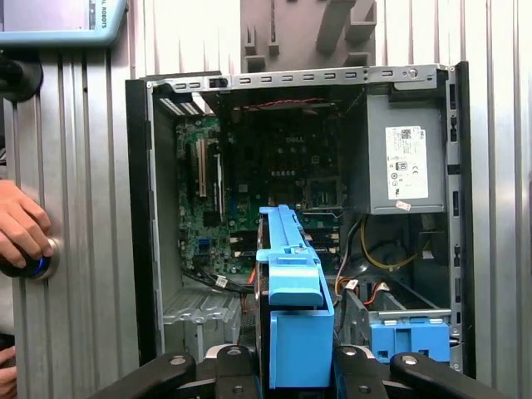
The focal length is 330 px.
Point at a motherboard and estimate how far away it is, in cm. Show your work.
Pixel: (259, 160)
Edges: (180, 198), (342, 187)
Size in the image = sqrt((342 - 180)^2 + (198 - 187)^2) = 162 px
Real size: about 24.4 cm
Depth = focal length * real size / size in the image = 330 * 24.4 / 162 = 49.7 cm
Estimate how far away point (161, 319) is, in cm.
35.7
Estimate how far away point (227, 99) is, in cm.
38.8
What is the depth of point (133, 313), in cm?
53.3
